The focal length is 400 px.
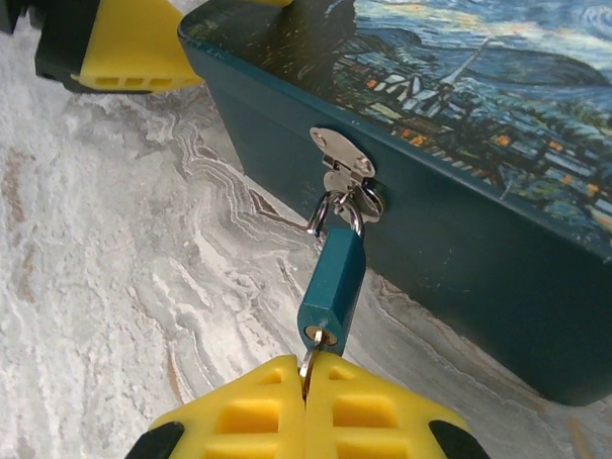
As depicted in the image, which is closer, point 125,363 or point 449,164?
point 449,164

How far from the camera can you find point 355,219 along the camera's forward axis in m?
0.118

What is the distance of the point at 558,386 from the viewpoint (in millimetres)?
111

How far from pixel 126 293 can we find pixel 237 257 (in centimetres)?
5.0

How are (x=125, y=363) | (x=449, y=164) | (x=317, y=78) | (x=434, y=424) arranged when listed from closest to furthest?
(x=434, y=424) < (x=449, y=164) < (x=317, y=78) < (x=125, y=363)

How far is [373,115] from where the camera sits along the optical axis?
0.316 feet

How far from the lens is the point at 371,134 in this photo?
3.69 inches

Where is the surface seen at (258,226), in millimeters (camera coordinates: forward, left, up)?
(177, 21, 1)

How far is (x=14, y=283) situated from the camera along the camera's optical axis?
18.2cm

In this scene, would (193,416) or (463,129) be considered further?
(463,129)

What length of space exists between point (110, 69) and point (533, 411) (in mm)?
201

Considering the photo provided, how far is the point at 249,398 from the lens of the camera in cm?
7.2

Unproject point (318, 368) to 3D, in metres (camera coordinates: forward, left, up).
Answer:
(0.084, -0.003, -0.029)

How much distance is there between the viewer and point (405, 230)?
0.371 ft

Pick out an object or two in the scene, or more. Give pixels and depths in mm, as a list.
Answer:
- key [308, 362]: 86 mm
- teal padlock [333, 282]: 92 mm

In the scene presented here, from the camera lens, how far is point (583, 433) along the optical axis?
0.376 feet

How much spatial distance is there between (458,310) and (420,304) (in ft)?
0.069

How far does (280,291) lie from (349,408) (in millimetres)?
87
